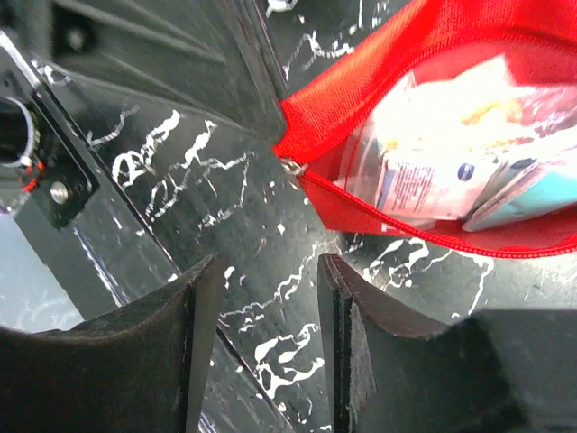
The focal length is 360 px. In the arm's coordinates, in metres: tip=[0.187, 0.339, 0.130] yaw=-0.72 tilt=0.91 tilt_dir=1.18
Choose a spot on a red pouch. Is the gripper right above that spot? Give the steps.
Red pouch: pixel (437, 38)
Where the gripper would land: (333, 238)
Offset right in the picture ≈ 0.065 m
Offset up in the picture ≈ 0.089 m
Picture right, in the arm's axes = (cos(yaw), sin(yaw)) = (cos(-0.72), sin(-0.72)) = (0.752, -0.659)
Picture up, in the arm's axes = (-sin(yaw), cos(yaw)) = (0.659, 0.752)
Move = offset right * picture right + offset up * picture up = 0.065 * (0.752, -0.659) + 0.089 * (0.659, 0.752) = (0.108, 0.024) m
New position = tip + move = (0.187, 0.339) + (0.108, 0.024) = (0.295, 0.363) m
Length of the move = sqrt(0.108^2 + 0.024^2) = 0.111 m
Lined up (within 0.02 m)? 0.111 >= 0.02, so no
